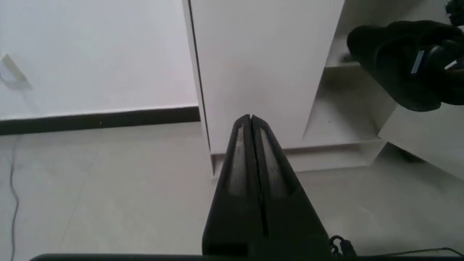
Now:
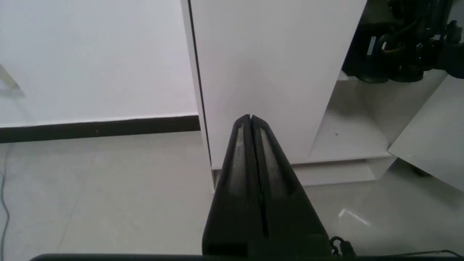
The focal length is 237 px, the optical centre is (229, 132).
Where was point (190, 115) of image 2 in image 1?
[190, 106]
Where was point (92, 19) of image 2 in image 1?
[96, 13]
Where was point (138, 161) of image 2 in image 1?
[141, 150]
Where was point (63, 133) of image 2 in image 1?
[68, 124]
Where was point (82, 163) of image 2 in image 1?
[86, 153]
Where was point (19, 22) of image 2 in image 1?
[27, 16]
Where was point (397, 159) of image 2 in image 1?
[387, 143]
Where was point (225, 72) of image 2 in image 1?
[221, 58]
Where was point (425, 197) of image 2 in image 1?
[414, 181]
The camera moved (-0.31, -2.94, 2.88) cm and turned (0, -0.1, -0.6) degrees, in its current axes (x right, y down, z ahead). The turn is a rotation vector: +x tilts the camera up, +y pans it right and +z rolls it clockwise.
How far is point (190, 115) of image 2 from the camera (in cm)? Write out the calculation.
Match in image 1: (190, 106)
Lens distortion: small
Corrected for the turn = (190, 106) rotated by (0, 0.1, 0.6) degrees = (191, 106)
Shift in y = 106 − 115 = -9 px, too small to triangulate
Depth ≈ 65.1 cm
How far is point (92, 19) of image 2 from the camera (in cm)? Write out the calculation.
Match in image 1: (96, 13)
Lens distortion: small
Corrected for the turn = (96, 13) rotated by (0, 0.1, 0.6) degrees = (98, 12)
Shift in y = 12 − 19 = -7 px, too small to triangulate
Depth ≈ 46.6 cm
